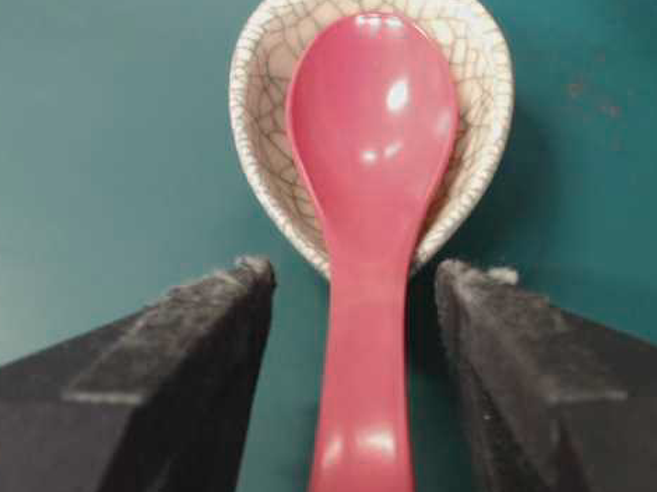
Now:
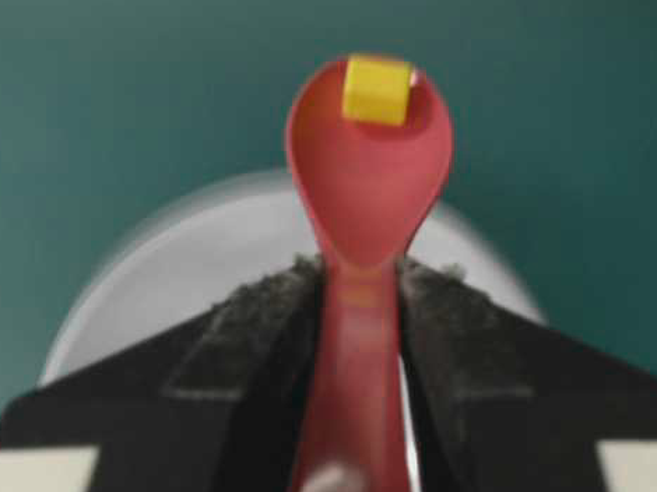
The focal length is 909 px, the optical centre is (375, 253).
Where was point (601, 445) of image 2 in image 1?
on the gripper
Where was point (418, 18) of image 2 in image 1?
out of view
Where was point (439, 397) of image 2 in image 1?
on the gripper
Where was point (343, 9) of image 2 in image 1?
out of view
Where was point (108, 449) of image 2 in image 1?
on the gripper
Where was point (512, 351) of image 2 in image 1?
on the gripper
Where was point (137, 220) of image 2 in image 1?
out of view
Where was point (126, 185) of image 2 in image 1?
out of view
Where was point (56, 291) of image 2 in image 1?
out of view
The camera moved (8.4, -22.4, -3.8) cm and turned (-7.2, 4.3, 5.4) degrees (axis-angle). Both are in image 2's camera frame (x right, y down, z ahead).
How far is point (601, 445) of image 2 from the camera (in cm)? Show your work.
Same point in image 1: it moves with the camera, so can't triangulate
Depth by eye ≈ 8.0 cm
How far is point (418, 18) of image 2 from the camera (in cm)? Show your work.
Same point in image 1: out of view, so can't triangulate
Depth by eye ≈ 40.0 cm
